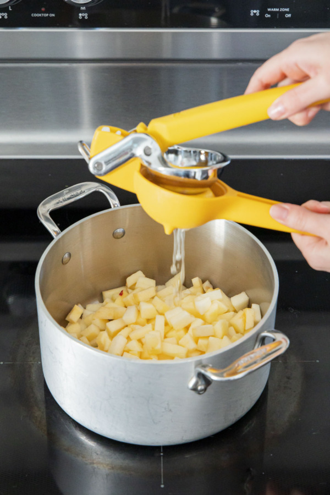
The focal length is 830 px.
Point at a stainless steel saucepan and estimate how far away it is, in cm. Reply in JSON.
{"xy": [150, 383], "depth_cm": 67.3}
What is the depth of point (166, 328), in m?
0.823
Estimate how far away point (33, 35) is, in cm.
95.5
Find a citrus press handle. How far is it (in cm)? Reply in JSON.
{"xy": [249, 210], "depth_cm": 72.7}
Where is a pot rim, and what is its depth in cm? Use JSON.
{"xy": [152, 361], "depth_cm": 66.4}
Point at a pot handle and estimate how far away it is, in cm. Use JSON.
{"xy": [242, 362], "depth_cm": 66.6}
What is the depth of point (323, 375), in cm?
79.3
